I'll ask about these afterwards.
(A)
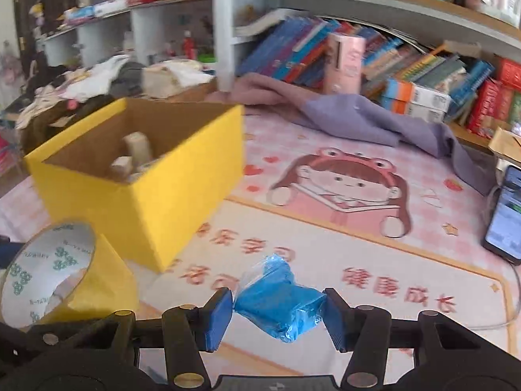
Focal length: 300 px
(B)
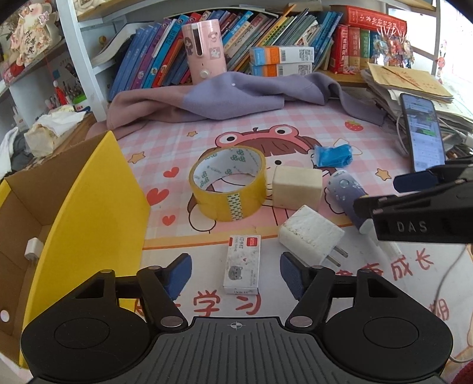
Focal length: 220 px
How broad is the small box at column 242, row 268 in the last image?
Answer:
I'd put it at 0.030 metres.
